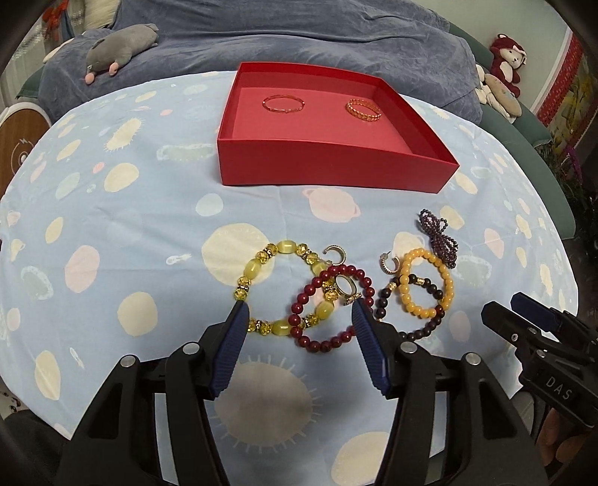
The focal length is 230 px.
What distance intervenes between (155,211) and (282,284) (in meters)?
0.126

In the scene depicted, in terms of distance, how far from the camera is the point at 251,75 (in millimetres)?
288

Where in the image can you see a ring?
(346, 287)

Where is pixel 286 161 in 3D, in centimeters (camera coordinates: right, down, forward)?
(-1.0, -6.6, 17.7)

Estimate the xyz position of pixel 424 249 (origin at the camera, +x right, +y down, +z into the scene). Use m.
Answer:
(0.112, 0.006, 0.185)

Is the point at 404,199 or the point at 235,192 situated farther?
the point at 404,199

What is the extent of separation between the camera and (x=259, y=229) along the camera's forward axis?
0.176 meters

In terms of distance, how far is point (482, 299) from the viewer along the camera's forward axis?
174 mm

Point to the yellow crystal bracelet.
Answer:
(257, 266)

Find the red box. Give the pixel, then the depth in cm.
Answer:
(336, 164), 18.6 cm

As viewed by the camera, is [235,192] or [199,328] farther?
[235,192]

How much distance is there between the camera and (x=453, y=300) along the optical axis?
6.65 inches

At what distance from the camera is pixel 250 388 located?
0.118m

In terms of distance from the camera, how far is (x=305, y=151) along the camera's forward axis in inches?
6.71

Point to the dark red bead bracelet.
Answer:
[322,346]

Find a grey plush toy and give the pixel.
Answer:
(120, 40)

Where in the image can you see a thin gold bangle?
(283, 103)

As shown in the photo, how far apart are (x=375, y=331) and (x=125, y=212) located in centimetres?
21.5

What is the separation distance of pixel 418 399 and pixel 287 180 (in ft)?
0.601

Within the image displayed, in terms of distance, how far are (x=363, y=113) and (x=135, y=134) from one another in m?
0.332

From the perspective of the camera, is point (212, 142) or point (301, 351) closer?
point (301, 351)

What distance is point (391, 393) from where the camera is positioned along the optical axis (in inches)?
2.38

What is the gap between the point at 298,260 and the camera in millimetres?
168
